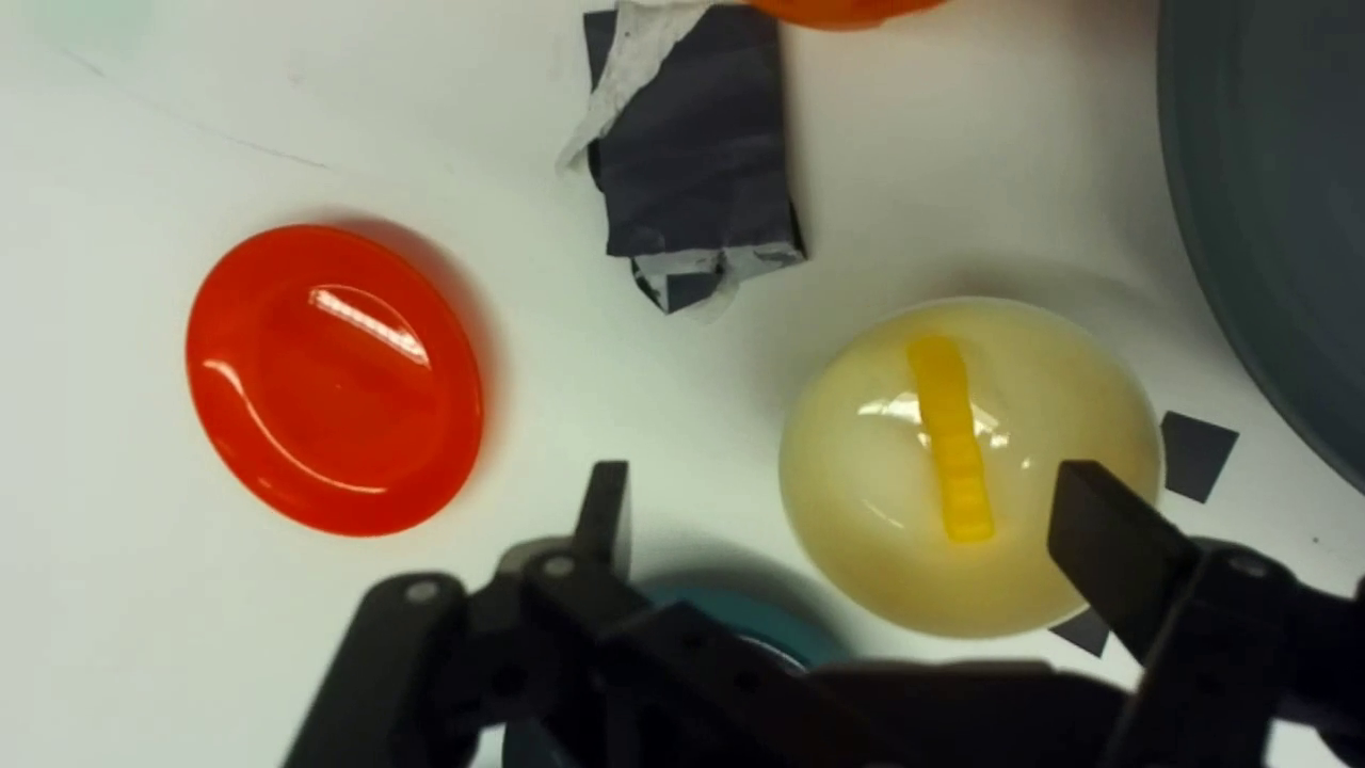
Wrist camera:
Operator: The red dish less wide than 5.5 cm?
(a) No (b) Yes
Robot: a
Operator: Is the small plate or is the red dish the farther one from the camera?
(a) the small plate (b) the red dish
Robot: b
